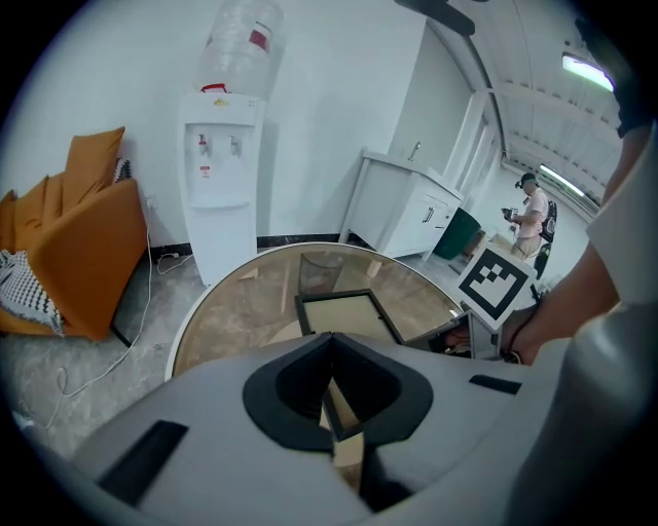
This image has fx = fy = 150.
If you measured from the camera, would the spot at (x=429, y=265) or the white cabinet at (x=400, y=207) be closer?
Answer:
white cabinet at (x=400, y=207)
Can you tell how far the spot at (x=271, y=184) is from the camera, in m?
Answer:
0.862
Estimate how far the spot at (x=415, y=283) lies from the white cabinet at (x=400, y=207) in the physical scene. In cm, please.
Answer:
60.6
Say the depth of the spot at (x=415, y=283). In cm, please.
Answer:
44.4
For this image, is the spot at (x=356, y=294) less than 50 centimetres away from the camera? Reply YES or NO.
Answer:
YES
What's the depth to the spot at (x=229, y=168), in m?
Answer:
0.471
